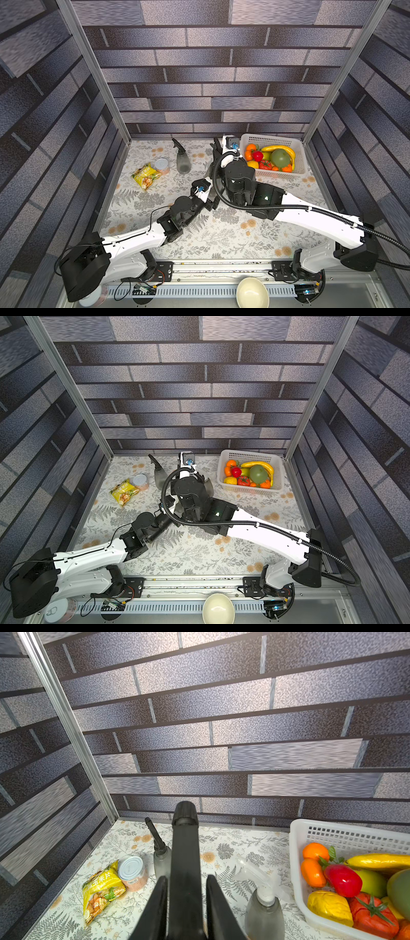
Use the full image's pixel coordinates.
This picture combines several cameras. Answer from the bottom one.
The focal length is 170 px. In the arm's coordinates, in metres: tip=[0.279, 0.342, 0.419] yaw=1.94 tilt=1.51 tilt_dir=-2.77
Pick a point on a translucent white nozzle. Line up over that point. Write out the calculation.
Translucent white nozzle: at (266, 879)
Spot straight below the gripper: (186, 885)
Error right in the picture ≈ 0.103 m
Error up in the picture ≈ 0.123 m
Picture right, in the arm's axes = (cos(yaw), sin(yaw)) = (cos(1.94), sin(1.94)) = (-0.361, 0.933)
Picture up, in the arm's axes = (-sin(yaw), cos(yaw)) = (-0.933, -0.361)
Move = error right × picture right + error up × picture up = 0.103 × (-0.361, 0.933) + 0.123 × (-0.933, -0.361) = (-0.152, 0.052) m
Target = tip + move = (0.279, 0.342) + (-0.152, 0.052) = (0.127, 0.394) m
Distance to move = √((-0.152)² + 0.052²) = 0.161 m
Lined up before the move (within 0.02 m)? 0.161 ≥ 0.02, so no
